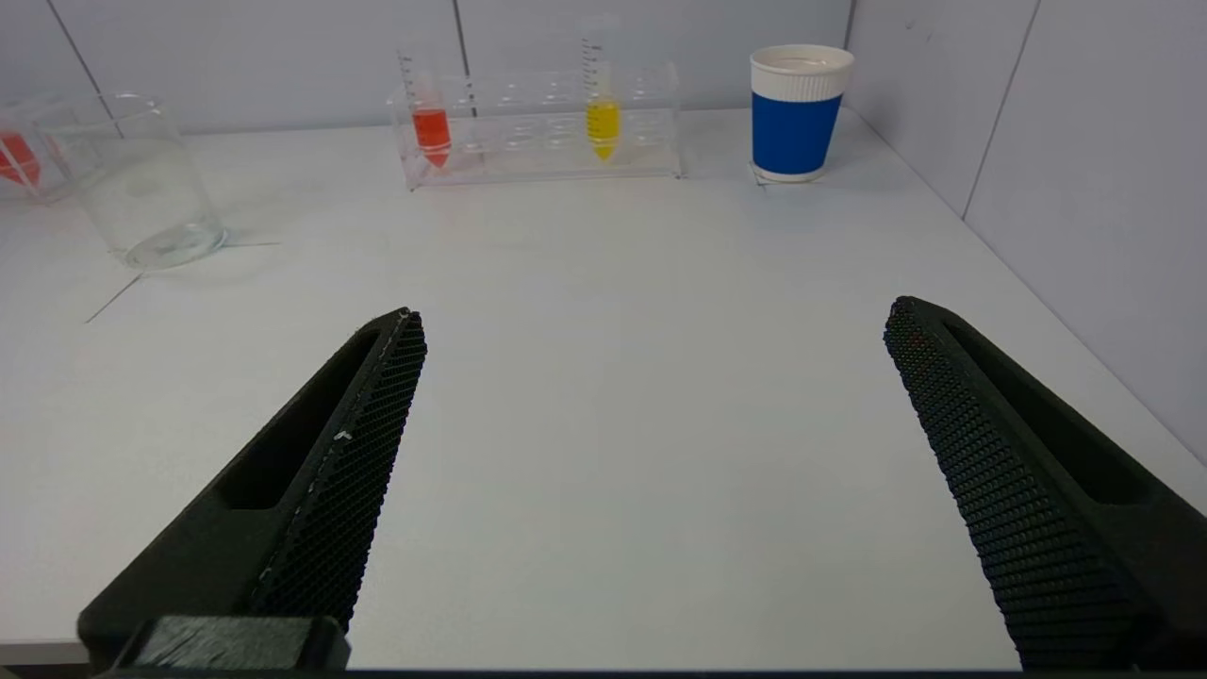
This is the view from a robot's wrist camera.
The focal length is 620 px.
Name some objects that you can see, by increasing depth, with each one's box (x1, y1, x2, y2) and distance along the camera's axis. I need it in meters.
clear glass beaker: [35, 92, 226, 270]; 0.403 m
blue paper cup: [751, 44, 854, 182]; 0.447 m
yellow liquid test tube: [587, 96, 621, 162]; 0.503 m
red liquid test tube: [412, 108, 451, 168]; 0.509 m
clear test tube rack: [389, 62, 684, 190]; 0.631 m

